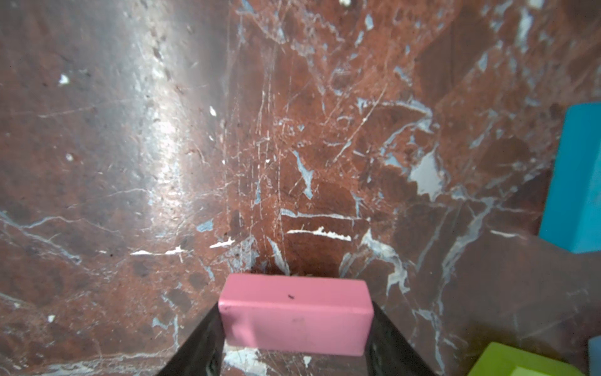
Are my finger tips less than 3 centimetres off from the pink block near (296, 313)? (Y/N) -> Y
